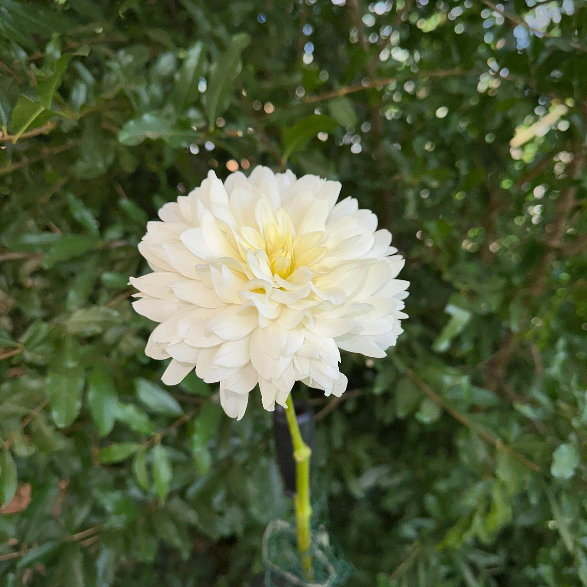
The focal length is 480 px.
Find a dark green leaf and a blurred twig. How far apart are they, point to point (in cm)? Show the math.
Dark green leaf: pixel (224, 79), depth ≈ 25.8 cm
Blurred twig: pixel (470, 424), depth ≈ 32.2 cm
Difference in the image plane ≈ 25.7 cm
Depth difference = 32.2 - 25.8 = 6.4 cm
Distance = sqrt(difference in the image plane^2 + depth difference^2) = sqrt(25.7^2 + 6.4^2) = 26.5 cm
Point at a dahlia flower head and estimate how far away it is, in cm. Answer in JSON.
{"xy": [269, 286], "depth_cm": 18.4}
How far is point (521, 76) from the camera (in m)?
0.303
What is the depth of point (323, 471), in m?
0.412
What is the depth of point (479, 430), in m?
0.324
